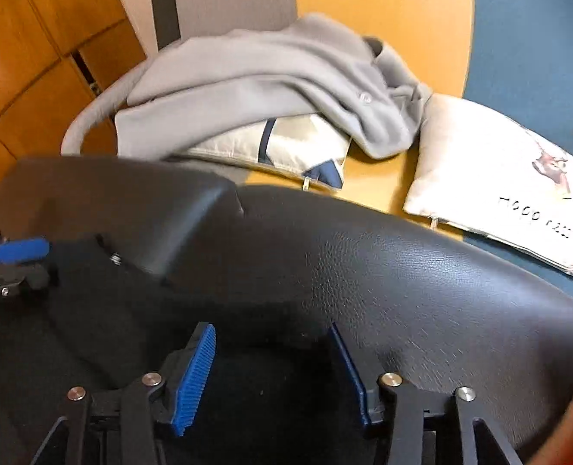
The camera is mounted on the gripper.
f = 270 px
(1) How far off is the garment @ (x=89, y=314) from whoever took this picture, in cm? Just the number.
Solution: 12.6
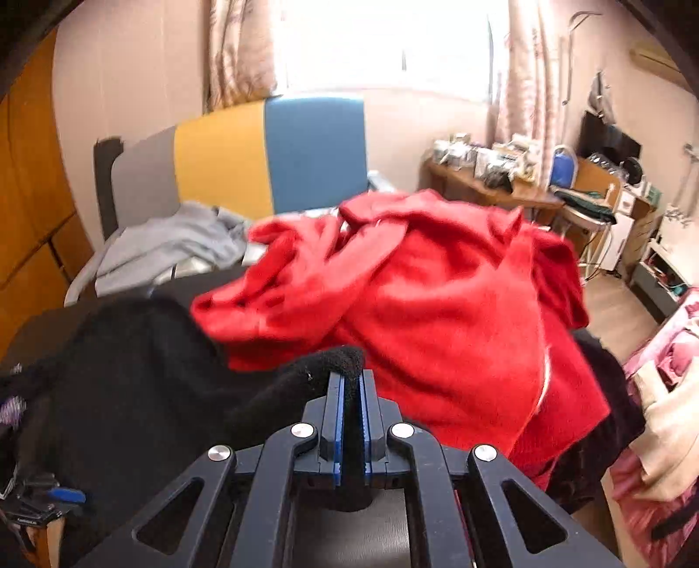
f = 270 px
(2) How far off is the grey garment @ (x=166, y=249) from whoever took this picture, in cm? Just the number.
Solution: 72.4
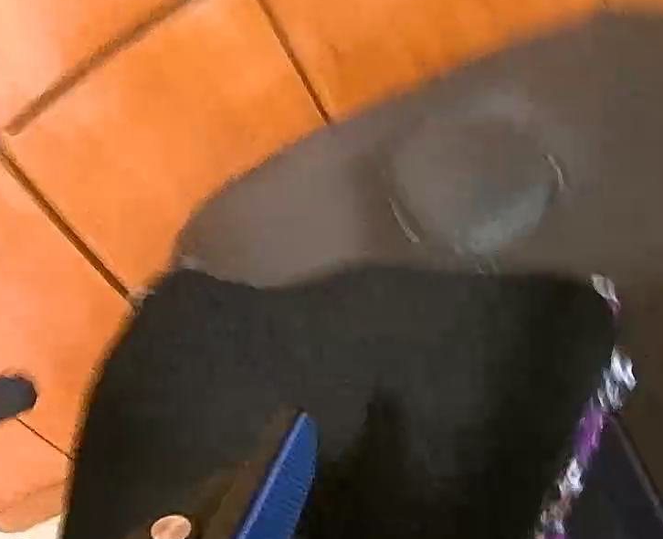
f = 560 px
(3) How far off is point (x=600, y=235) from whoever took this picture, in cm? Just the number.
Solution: 33.2
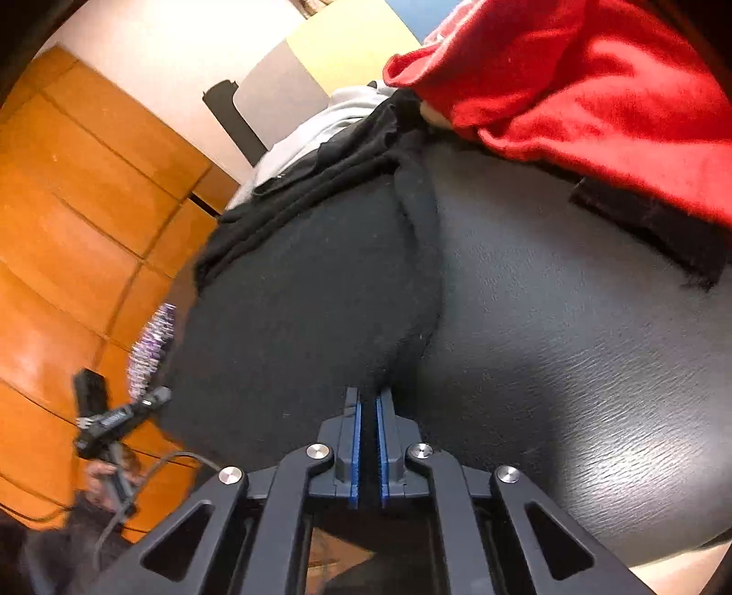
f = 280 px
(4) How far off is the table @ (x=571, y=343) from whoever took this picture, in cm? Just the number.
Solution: 9.6
